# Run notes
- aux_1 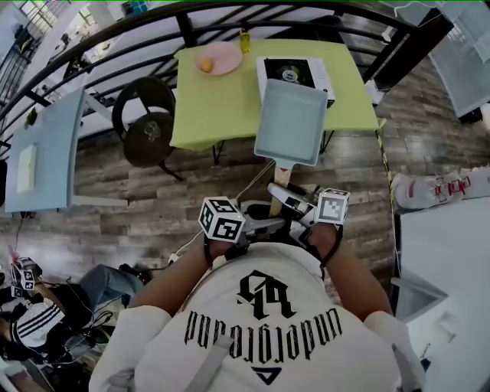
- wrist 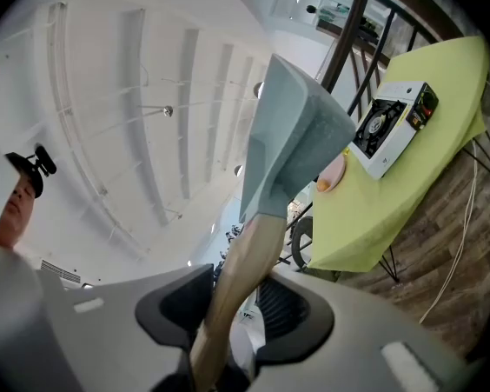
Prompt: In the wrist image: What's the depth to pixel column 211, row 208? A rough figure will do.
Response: 5.5 m

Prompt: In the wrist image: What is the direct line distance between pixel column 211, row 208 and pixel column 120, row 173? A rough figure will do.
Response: 3.8 m

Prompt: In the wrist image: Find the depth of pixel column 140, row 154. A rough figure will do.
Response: 2.4 m

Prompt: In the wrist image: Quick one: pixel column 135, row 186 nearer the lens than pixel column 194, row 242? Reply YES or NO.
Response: YES

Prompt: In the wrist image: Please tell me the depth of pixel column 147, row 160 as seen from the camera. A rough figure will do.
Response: 2.5 m

